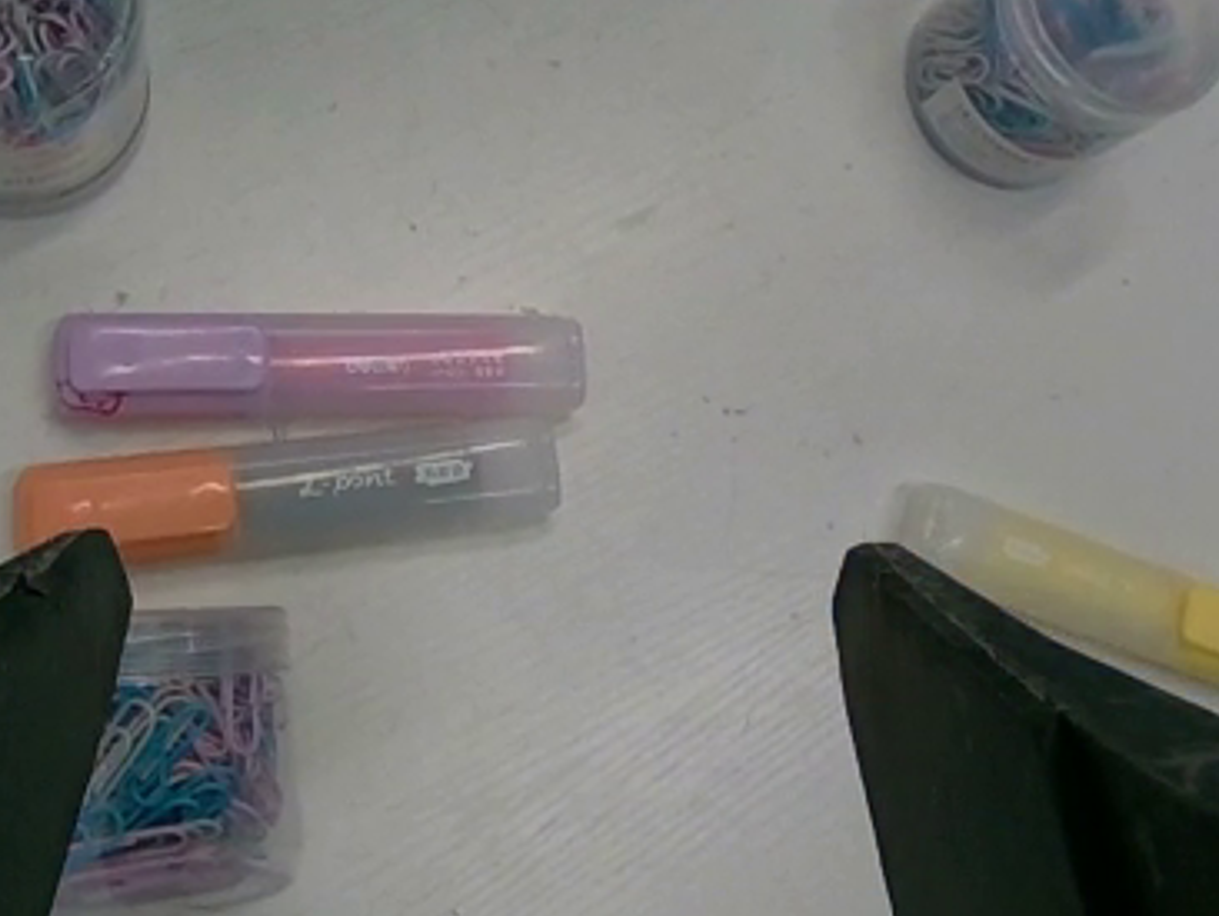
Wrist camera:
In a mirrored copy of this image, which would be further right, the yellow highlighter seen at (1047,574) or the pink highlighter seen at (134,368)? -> the pink highlighter
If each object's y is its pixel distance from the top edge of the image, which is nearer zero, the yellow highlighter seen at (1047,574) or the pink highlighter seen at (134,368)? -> the pink highlighter
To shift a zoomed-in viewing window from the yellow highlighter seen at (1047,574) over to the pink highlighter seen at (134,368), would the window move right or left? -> left
